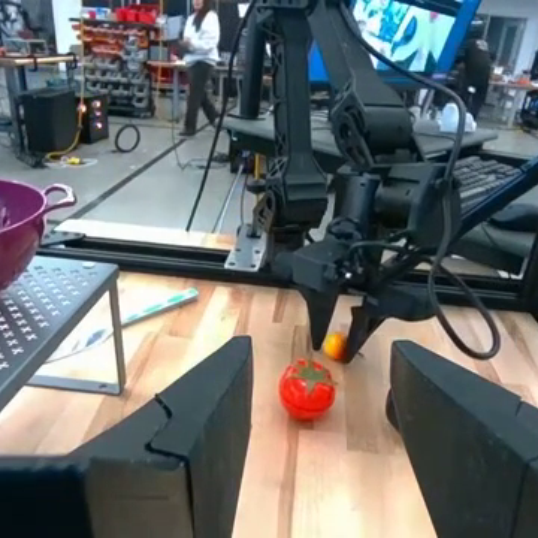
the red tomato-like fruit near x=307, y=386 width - 51 millimetres
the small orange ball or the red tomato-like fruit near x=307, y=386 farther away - the small orange ball
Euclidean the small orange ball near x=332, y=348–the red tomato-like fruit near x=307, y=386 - 117 millimetres
